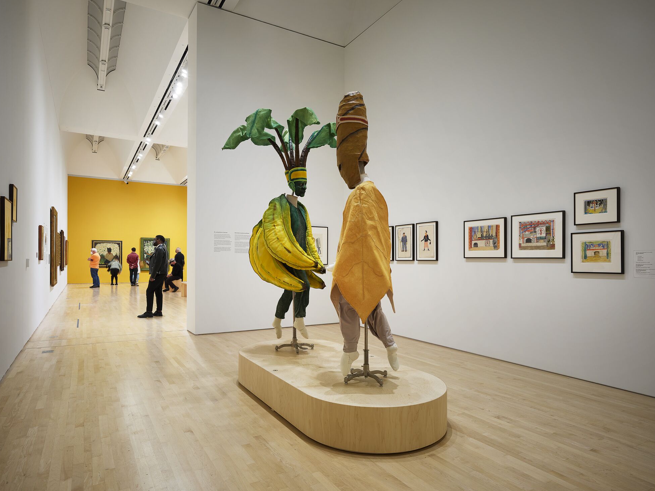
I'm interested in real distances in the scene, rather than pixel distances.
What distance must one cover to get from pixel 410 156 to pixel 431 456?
5443 millimetres

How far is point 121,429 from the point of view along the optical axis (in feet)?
11.0

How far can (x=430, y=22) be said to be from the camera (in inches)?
278

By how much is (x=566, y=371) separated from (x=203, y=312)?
5571mm

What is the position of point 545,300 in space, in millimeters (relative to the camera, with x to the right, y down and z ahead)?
(2669, 678, 5167)

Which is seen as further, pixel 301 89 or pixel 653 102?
pixel 301 89

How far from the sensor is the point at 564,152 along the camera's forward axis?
196 inches

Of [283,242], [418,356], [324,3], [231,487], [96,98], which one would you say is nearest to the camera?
[231,487]

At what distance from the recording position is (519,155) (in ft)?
18.1

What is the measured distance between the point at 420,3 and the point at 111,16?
6.58 m

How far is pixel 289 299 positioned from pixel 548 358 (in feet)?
10.5

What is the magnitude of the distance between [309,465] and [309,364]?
1.26 meters

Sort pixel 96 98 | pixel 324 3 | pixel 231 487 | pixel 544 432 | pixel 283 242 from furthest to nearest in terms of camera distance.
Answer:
pixel 96 98 → pixel 324 3 → pixel 283 242 → pixel 544 432 → pixel 231 487

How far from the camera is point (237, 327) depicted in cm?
775

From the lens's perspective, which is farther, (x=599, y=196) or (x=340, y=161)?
(x=599, y=196)

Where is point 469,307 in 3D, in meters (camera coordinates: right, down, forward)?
(2.08, 0.90, 6.17)

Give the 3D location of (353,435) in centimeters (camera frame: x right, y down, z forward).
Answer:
(19, 133, 296)

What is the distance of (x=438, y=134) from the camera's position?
22.3 ft

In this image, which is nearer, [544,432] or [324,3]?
[544,432]

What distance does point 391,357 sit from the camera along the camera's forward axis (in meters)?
3.46

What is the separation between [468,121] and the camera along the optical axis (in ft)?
20.6

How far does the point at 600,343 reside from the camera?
4587 mm

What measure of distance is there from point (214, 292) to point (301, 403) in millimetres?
4669
